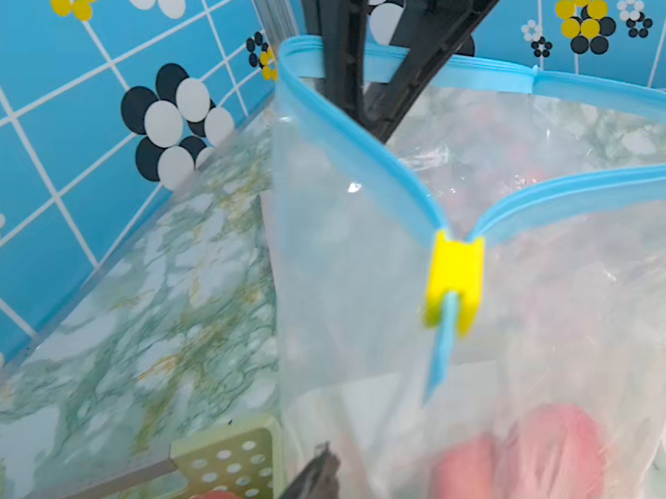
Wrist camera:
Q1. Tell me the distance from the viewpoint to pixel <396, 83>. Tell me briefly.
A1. Maybe 177 millimeters.

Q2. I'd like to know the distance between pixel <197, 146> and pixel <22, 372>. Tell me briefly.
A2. Best guess: 339 millimeters.

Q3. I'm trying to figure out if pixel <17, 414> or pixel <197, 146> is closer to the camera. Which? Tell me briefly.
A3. Pixel <17, 414>, I think.

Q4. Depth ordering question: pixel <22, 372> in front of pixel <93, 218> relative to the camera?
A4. Yes.

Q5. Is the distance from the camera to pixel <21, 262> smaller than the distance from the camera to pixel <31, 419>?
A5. No.

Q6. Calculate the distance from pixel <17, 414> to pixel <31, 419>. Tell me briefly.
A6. Roughly 16 millimeters in a straight line.

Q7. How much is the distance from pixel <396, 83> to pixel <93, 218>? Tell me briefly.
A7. Around 594 millimeters, point to point.

